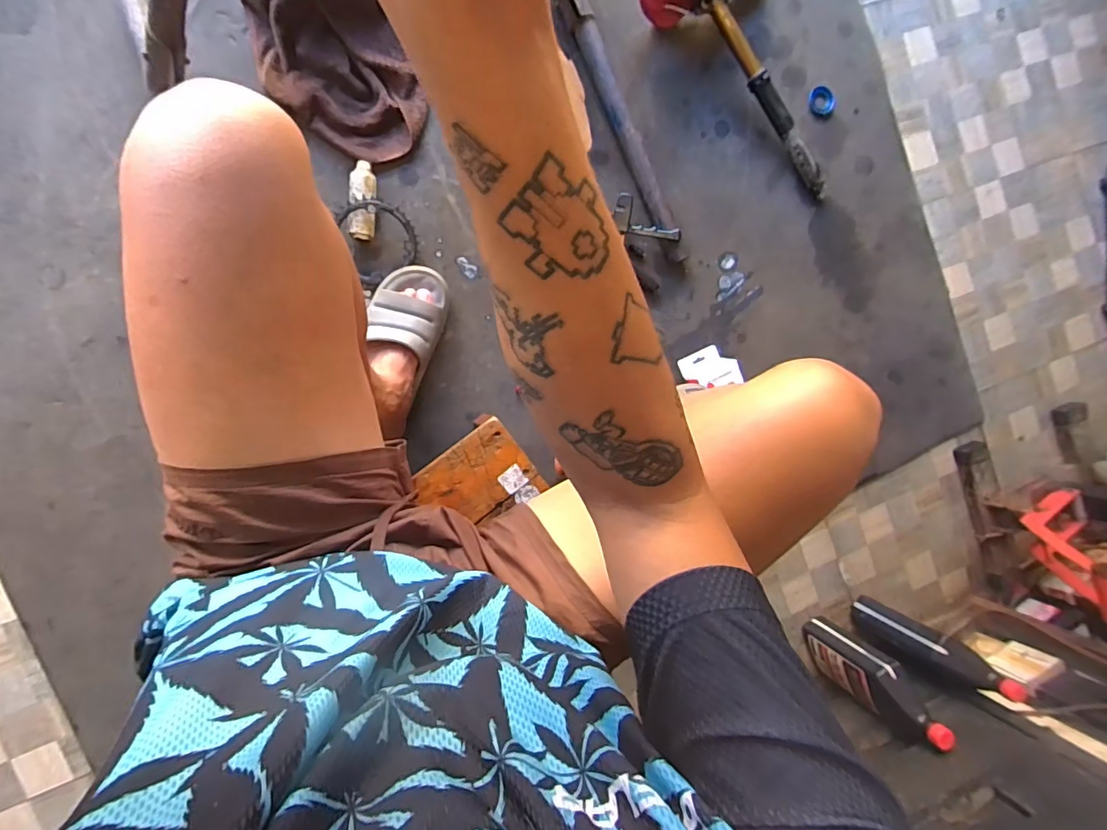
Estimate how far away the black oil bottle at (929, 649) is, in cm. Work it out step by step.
Endpoints: (850, 612), (1029, 699)
Physical size ≈ 35.6 cm
Size in the image = √((1029 − 850)² + (699 − 612)²) = 199 px
Focal length ≈ 500 px
Depth = focal length × physical size / size in the image = 500 × 35.6 / 199 = 89.4 cm
